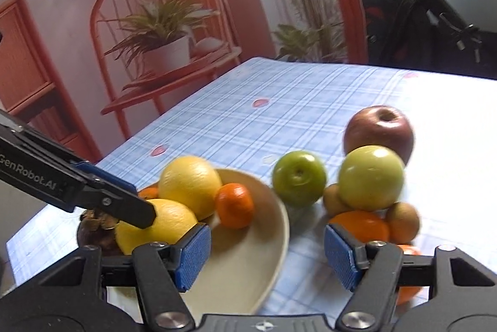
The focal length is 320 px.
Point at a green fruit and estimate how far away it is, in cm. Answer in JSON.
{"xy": [299, 176], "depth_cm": 24.3}
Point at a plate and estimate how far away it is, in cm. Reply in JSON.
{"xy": [240, 274], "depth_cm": 22.4}
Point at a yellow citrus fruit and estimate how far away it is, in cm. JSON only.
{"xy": [173, 220], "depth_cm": 21.7}
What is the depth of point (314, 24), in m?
1.029
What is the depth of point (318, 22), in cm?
103.3
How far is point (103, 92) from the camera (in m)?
0.838
